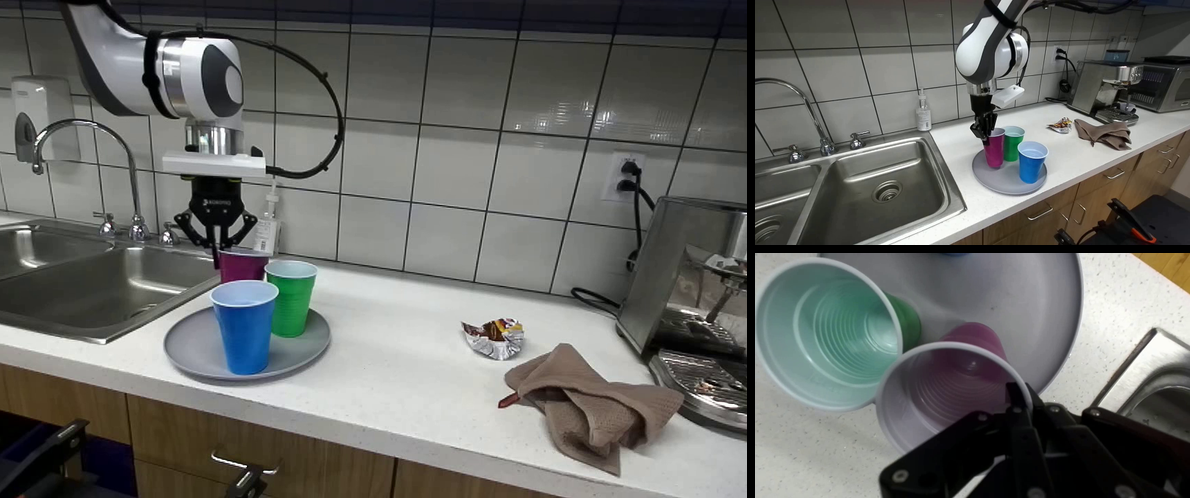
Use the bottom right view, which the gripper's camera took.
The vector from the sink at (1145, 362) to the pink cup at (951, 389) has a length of 22.0cm.
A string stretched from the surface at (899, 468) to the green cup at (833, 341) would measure 16.7cm.
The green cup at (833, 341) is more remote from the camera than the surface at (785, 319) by 4.5cm.
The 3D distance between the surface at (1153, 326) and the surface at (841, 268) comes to 29.9cm.
